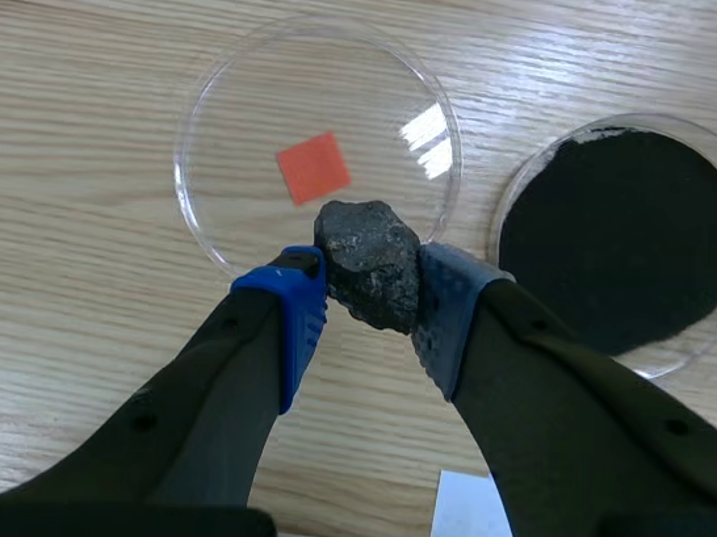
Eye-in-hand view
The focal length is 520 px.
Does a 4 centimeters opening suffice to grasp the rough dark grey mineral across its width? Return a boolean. True
